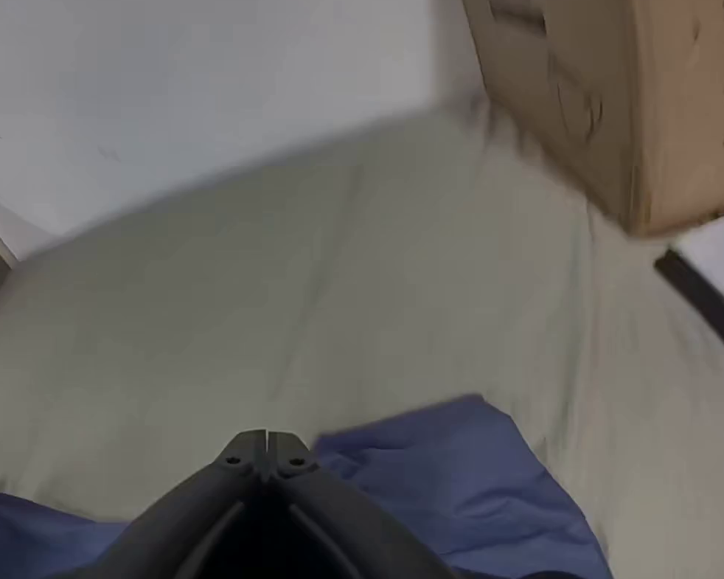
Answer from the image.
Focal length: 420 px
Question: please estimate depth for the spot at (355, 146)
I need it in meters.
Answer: 0.822m

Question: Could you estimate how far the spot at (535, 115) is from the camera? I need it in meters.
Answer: 0.619m

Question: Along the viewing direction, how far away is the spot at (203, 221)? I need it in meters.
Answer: 0.775m

